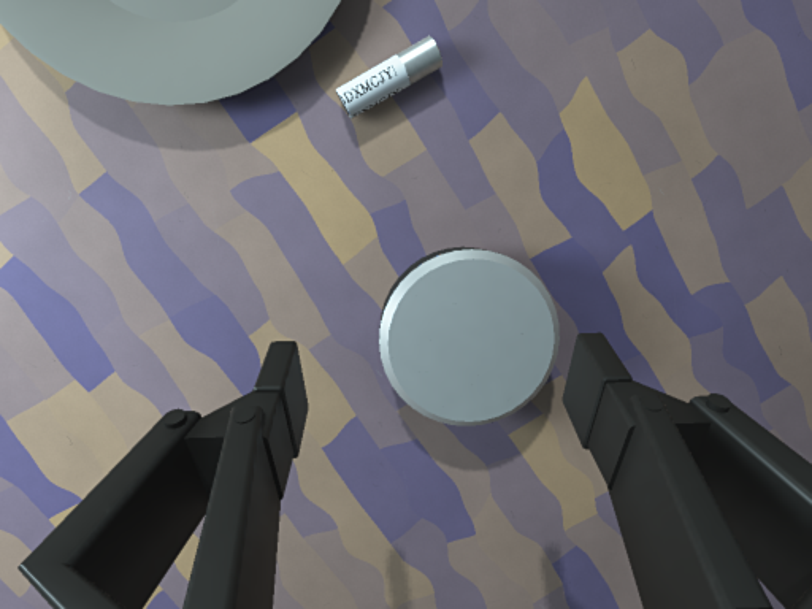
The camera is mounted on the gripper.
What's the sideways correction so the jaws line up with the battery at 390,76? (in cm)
left 1.2 cm
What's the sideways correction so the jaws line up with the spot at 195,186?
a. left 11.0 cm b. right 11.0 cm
a.
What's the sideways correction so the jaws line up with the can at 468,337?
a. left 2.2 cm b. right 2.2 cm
b.
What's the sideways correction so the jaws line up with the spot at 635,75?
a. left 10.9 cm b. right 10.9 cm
b.
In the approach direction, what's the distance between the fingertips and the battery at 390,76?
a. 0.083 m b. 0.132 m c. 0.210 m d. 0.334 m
b.
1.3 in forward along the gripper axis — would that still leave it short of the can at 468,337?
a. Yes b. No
a.
